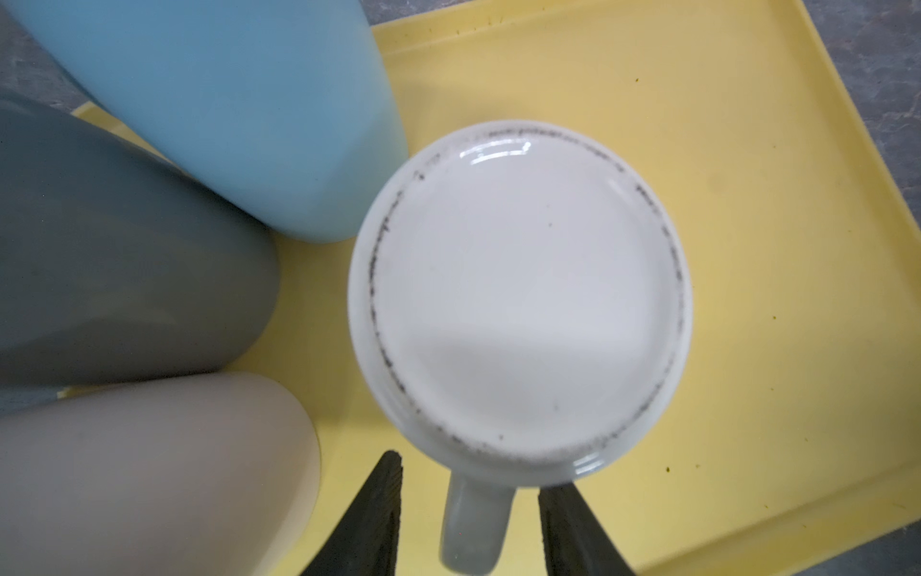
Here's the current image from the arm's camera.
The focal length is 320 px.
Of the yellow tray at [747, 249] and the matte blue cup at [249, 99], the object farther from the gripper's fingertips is the yellow tray.
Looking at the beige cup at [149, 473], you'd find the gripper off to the right in this shot.
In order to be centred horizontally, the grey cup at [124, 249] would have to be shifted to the right.
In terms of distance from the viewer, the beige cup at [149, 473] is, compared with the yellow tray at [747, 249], closer.
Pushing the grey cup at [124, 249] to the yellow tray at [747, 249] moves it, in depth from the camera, farther
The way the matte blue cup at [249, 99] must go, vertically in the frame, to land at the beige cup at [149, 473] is down.
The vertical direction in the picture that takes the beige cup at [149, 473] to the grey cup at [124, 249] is up.
